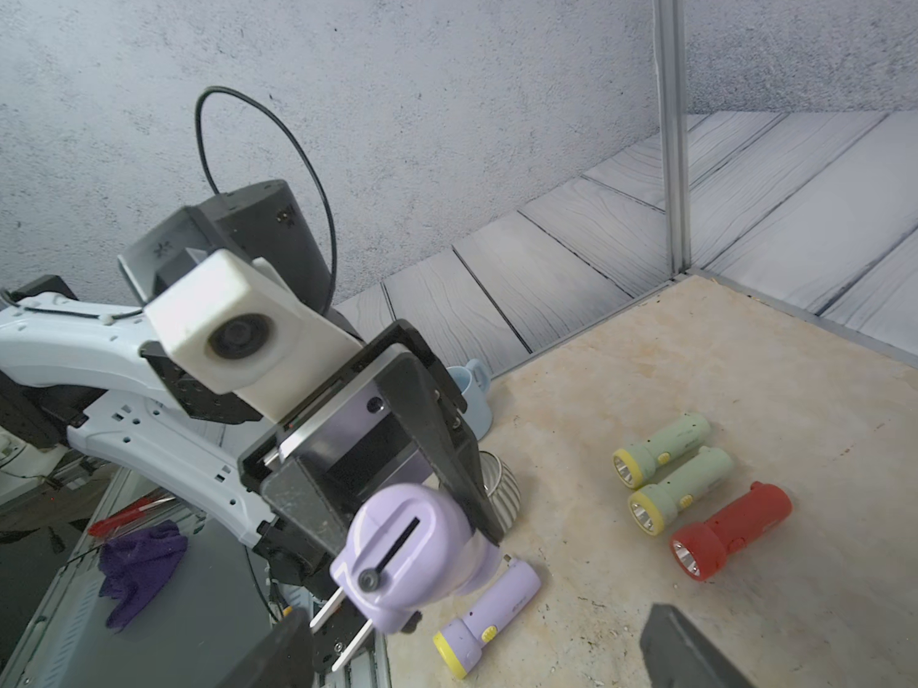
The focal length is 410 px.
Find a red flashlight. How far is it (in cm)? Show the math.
Location: (703, 543)
Endpoints: (679, 563), (786, 495)
Span in the image = √((786 - 679)² + (563 - 495)²) = 127 px
True span ≈ 12.3 cm
Depth = focal length · true span / span in the image = 410 · 12.3 / 127 = 39.7 cm
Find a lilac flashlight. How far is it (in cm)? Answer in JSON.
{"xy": [473, 630], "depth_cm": 40.8}
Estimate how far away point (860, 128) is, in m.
0.496
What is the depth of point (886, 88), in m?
0.460
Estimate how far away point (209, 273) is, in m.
0.121
